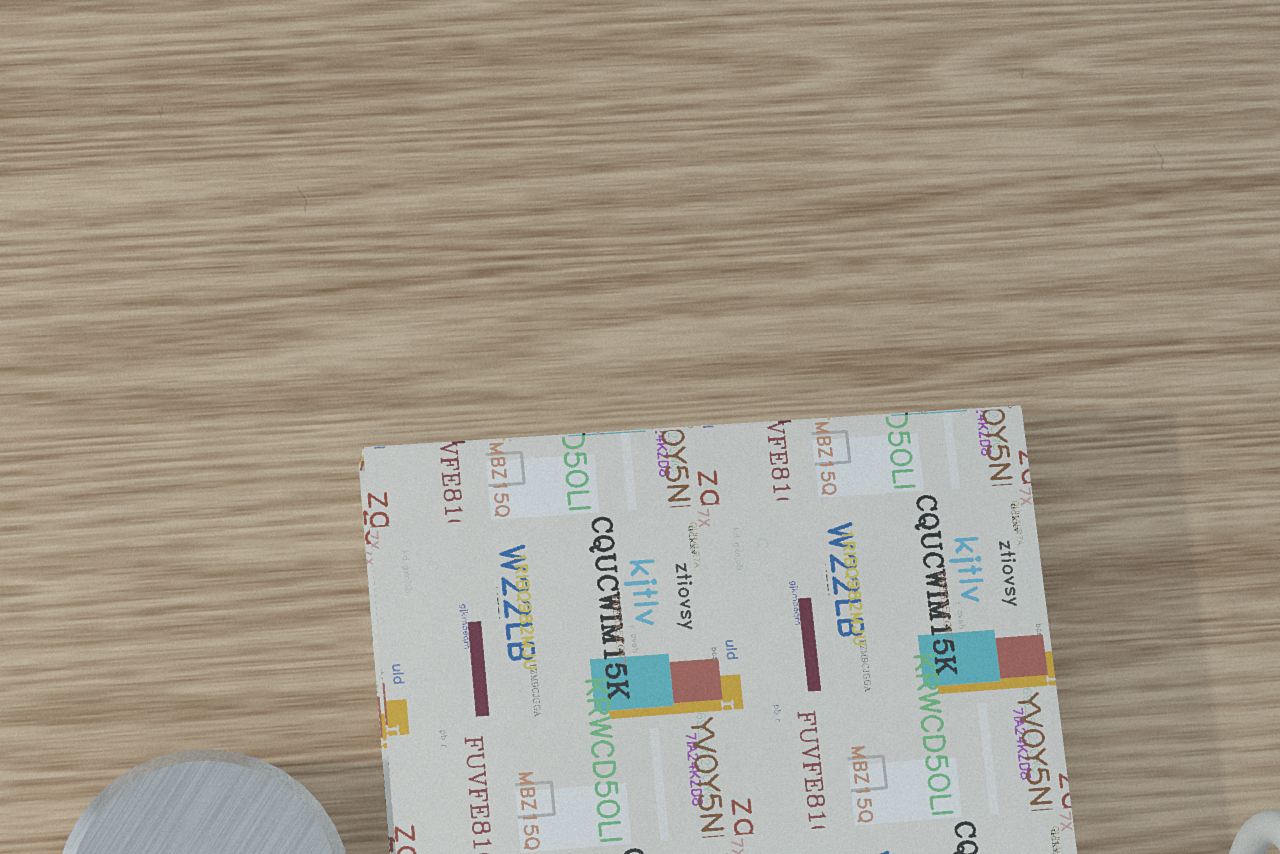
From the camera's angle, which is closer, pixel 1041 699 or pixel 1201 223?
pixel 1041 699

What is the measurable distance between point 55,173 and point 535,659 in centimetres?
21.5

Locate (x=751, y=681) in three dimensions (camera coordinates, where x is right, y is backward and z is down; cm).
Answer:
(3.3, -105.6, 7.6)

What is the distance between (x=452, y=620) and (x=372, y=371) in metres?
0.09

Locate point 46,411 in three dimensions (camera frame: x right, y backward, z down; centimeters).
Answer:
(-18.1, -107.3, -0.5)

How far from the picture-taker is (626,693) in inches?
41.33

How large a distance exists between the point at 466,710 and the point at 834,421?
14.5 cm

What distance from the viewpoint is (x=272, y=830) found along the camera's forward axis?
3.335 feet

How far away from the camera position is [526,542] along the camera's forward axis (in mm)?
1057

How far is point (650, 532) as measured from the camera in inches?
41.84

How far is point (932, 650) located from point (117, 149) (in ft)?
0.97

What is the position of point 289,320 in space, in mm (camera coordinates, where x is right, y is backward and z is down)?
(-108, -1090, -33)

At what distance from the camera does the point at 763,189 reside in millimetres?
1120

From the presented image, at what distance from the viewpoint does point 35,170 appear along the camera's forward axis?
1091 mm

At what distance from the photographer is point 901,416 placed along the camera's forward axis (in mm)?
1082

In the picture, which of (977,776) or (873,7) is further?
(873,7)

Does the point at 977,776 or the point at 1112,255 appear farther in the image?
the point at 1112,255

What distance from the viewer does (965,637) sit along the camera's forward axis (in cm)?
106.8

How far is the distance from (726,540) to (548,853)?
0.11 meters

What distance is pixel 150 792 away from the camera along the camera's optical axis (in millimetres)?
1015

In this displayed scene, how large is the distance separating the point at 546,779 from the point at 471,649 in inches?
1.76
